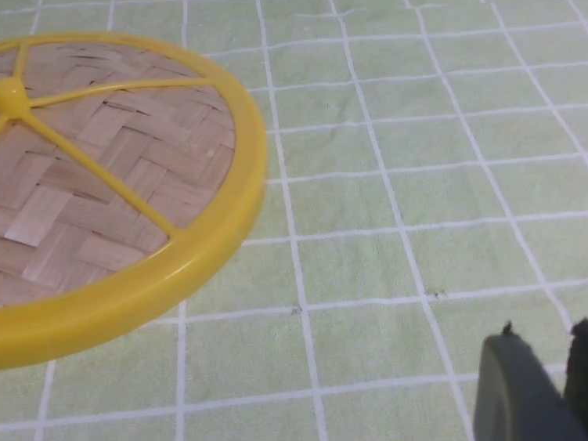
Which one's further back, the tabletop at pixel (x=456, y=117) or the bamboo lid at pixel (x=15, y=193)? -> the tabletop
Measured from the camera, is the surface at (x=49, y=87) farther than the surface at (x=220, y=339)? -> yes
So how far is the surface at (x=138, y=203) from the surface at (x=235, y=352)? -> 2.9 in
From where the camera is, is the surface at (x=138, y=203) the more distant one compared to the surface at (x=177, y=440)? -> yes
